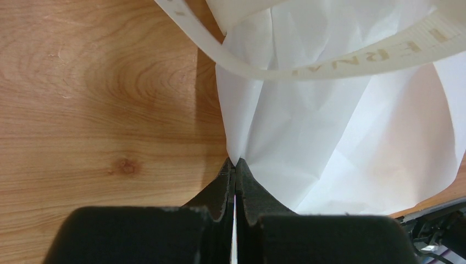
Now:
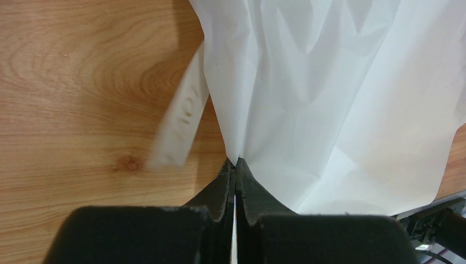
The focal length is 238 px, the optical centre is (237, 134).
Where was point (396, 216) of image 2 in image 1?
[403, 218]
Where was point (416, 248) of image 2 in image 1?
[420, 249]
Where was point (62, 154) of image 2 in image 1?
[54, 158]
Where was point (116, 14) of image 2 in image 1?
[109, 10]
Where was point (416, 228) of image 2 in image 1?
[423, 230]
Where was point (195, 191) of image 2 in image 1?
[194, 193]
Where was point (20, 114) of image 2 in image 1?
[8, 117]
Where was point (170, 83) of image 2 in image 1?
[167, 84]
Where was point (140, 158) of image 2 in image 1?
[137, 161]
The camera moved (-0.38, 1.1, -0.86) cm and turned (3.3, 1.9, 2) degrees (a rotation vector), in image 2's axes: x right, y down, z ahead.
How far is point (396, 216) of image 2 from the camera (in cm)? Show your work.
Same point in image 1: (403, 218)
Lens distortion: small
Without the rotation = (403, 218) rotated by (-3.3, -1.9, -2) degrees = (398, 226)
Shift in y = 226 - 216 = 10 px
Pixels from centre = 226 - 134 = 92 px
Depth = (focal length × move down - pixels from centre × move ahead) / shift = (238 × 1.1 - 92 × (-0.86)) / 10 = (261.8 - (-79.12)) / 10 = 340.92 / 10 = 34.1 cm
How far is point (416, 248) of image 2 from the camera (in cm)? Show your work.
Same point in image 1: (420, 249)
Lens distortion: small
Without the rotation = (420, 249) rotated by (-3.3, -1.9, -2) degrees = (417, 257)
Shift in y = 257 - 248 = 9 px, too small to triangulate
Estimated depth ≈ 41.3 cm
